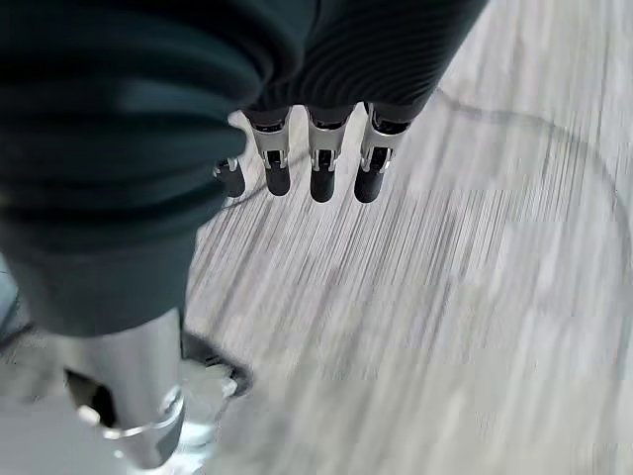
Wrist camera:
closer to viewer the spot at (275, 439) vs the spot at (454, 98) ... The spot at (275, 439).
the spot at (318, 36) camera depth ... 7.0 cm.
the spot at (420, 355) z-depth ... 60.2 cm.
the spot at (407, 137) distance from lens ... 65.7 cm.
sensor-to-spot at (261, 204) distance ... 61.2 cm.
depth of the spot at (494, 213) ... 65.3 cm.
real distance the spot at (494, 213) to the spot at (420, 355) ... 33.2 cm.
